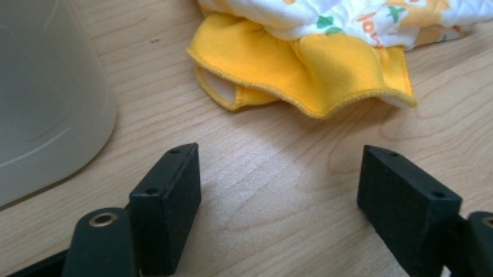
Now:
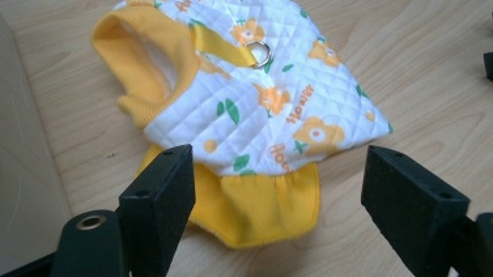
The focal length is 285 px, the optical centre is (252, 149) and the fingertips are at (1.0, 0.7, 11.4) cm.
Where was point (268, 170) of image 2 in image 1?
[357, 35]
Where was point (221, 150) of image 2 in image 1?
[301, 5]
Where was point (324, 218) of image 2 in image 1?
[418, 110]
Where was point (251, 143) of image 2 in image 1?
[332, 9]
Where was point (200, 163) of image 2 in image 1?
[271, 27]
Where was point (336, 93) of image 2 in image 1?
out of view
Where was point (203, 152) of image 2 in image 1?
[280, 3]
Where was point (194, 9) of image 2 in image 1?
out of view
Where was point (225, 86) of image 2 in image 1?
out of view
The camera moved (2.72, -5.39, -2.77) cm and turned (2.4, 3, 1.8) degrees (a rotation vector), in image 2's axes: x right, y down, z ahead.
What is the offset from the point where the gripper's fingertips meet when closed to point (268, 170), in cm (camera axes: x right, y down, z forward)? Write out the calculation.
In image 1: (357, 35)
Lens distortion: small
With the camera's turn undone = (357, 35) rotated by (-2.4, -3, -1.8) degrees = (336, 48)
Shift in y = 48 − 170 = -122 px
Pixels from centre = 48 − 149 = -101 px
Depth = (focal length × move down − pixels from centre × move ahead) ÷ shift = (285 × (-5.39) − (-101) × (-2.77)) ÷ (-122) = (-1536.15 − 279.77) ÷ (-122) = -1815.92 ÷ (-122) = 14.9 cm
Right of the camera = (x − centre x) × depth ÷ focal length = (268 − 252) × 14.9 ÷ 285 = 0.8 cm
Down from the camera = (y − centre y) × depth ÷ focal length = (170 − 149) × 14.9 ÷ 285 = 1.1 cm
Offset = (right, down, depth) − fingertips = (0.8, 1.1, 14.9) − (1.0, 0.7, 11.4) = (-0.2, 0.4, 3.5) cm
Would the fingertips close on that exact spot? no
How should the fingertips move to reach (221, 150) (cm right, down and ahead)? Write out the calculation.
In image 1: (301, 5)
Lens distortion: small
With the camera's turn undone = (301, 5) rotated by (-2.4, -3, -1.8) degrees = (281, 19)
Shift in y = 19 − 150 = -131 px
Pixels from centre = 19 − 149 = -130 px
Depth = (focal length × move down − pixels from centre × move ahead) ÷ shift = (285 × (-5.39) − (-130) × (-2.77)) ÷ (-131) = (-1536.15 − 360.1) ÷ (-131) = -1896.25 ÷ (-131) = 14.5 cm
Right of the camera = (x − centre x) × depth ÷ focal length = (221 − 252) × 14.5 ÷ 285 = -1.6 cm
Down from the camera = (y − centre y) × depth ÷ focal length = (150 − 149) × 14.5 ÷ 285 = 0.1 cm
Offset = (right, down, depth) − fingertips = (-1.6, 0.1, 14.5) − (1.0, 0.7, 11.4) = (-2.6, -0.6, 3.1) cm
Would the fingertips close on that exact spot? no
